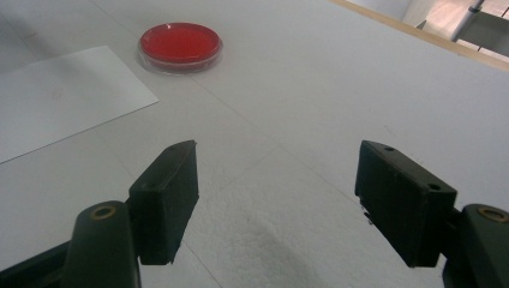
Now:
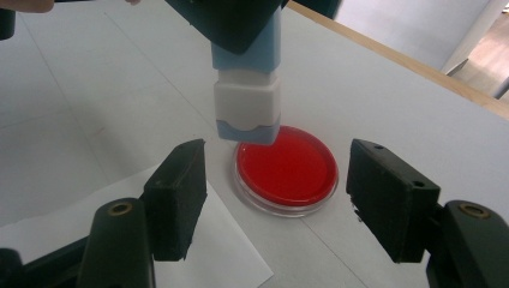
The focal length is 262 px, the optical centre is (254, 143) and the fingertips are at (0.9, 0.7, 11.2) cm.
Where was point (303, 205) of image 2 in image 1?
[194, 61]
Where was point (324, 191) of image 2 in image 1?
[211, 50]
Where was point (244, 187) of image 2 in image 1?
[146, 58]
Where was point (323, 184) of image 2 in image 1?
[211, 49]
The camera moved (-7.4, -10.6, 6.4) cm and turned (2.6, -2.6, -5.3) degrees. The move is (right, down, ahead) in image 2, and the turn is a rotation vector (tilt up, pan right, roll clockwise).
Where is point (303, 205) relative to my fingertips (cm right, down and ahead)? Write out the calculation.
In image 1: (194, 61)
Lens distortion: small
Without the rotation = (194, 61) rotated by (-2.6, 2.6, 5.3) degrees = (214, 70)
Shift in y = 70 - 205 = -135 px
Pixels from centre = 70 - 143 = -73 px
Depth = (focal length × move down - pixels from centre × move ahead) / shift = (262 × (-10.6) - (-73) × 6.4) / (-135) = (-2777.2 - (-467.2)) / (-135) = -2310 / (-135) = 17.1 cm
Right of the camera = (x - centre x) × depth / focal length = (303 - 254) × 17.1 / 262 = 3.2 cm
Down from the camera = (y - centre y) × depth / focal length = (205 - 143) × 17.1 / 262 = 4.0 cm
From the fingertips = (right, down, depth) - fingertips = (3.2, 4.0, 17.1) - (0.9, 0.7, 11.2) = (2.3, 3.3, 5.9) cm
Would closing now pinch that exact spot? no
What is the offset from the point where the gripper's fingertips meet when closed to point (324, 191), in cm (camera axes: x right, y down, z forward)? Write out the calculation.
In image 1: (211, 50)
Lens distortion: small
Without the rotation = (211, 50) rotated by (-2.6, 2.6, 5.3) degrees = (232, 61)
Shift in y = 61 - 191 = -130 px
Pixels from centre = 61 - 143 = -82 px
Depth = (focal length × move down - pixels from centre × move ahead) / shift = (262 × (-10.6) - (-82) × 6.4) / (-130) = (-2777.2 - (-524.8)) / (-130) = -2252.4 / (-130) = 17.3 cm
Right of the camera = (x - centre x) × depth / focal length = (324 - 254) × 17.3 / 262 = 4.6 cm
Down from the camera = (y - centre y) × depth / focal length = (191 - 143) × 17.3 / 262 = 3.2 cm
From the fingertips = (right, down, depth) - fingertips = (4.6, 3.2, 17.3) - (0.9, 0.7, 11.2) = (3.7, 2.5, 6.1) cm
Would closing now pinch that exact spot? no
